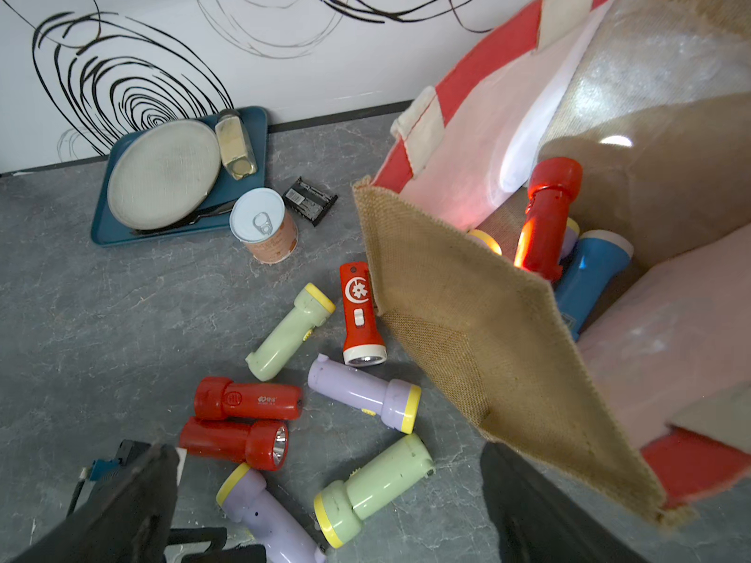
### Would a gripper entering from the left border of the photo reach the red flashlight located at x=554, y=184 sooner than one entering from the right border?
No

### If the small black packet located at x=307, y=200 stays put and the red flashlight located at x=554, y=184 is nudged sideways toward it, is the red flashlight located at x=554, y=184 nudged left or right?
Left

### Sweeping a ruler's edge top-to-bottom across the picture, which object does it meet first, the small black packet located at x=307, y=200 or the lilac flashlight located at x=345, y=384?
The small black packet

